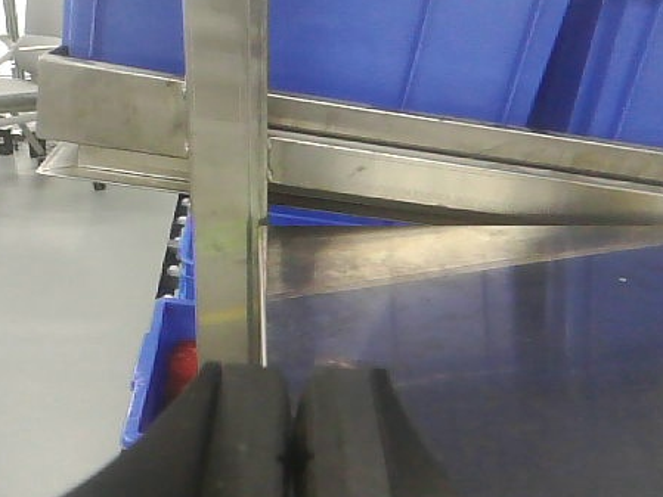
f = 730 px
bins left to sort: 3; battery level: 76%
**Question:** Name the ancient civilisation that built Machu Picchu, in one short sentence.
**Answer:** The Inca built Machu Picchu.

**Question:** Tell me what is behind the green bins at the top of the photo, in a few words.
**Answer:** The bins are blue, not green.

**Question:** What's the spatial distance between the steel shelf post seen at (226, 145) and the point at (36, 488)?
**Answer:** 43.3 in

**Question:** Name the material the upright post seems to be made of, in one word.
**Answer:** Metal

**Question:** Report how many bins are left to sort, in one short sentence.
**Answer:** There are 3 bins left to sort.

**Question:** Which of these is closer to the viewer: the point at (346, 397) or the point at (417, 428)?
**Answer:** the point at (346, 397)

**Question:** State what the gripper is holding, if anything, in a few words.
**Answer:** Nothing; it looks empty.

